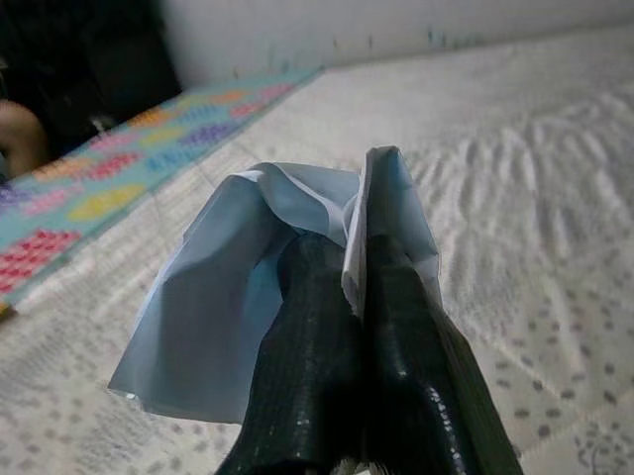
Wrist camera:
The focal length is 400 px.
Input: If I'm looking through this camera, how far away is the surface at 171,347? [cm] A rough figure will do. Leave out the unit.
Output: 9
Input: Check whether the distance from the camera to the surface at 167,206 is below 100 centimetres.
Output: Yes
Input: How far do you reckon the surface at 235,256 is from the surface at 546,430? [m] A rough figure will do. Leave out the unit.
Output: 0.23
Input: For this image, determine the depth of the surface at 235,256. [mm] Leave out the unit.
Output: 102
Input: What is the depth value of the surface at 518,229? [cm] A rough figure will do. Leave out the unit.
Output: 40
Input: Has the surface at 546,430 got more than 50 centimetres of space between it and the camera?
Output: No
